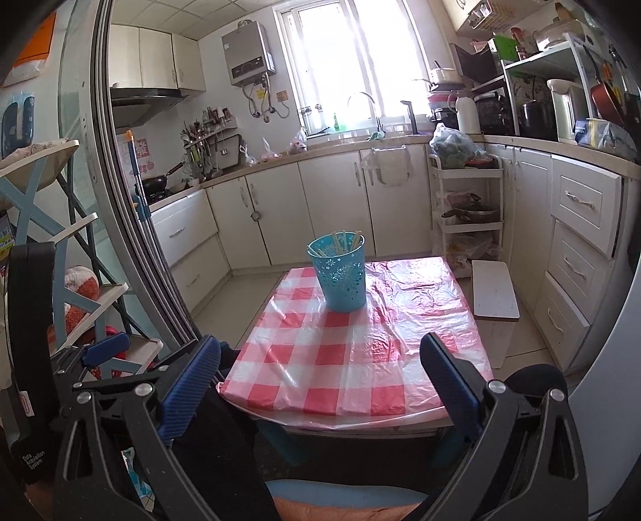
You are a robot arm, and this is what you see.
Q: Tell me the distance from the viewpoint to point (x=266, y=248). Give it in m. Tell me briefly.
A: About 1.71 metres from the camera.
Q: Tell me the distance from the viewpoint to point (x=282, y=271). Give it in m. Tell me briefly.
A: About 1.79 metres from the camera.
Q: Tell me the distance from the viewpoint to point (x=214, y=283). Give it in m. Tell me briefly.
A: About 1.69 metres from the camera.
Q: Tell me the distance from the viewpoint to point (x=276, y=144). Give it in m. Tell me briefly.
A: About 1.81 metres from the camera.
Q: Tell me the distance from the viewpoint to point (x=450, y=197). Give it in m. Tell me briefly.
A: About 1.18 metres from the camera.
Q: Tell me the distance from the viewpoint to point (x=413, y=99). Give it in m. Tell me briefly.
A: About 1.48 metres from the camera.
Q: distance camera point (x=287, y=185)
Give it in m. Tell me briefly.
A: 1.45 metres or so.
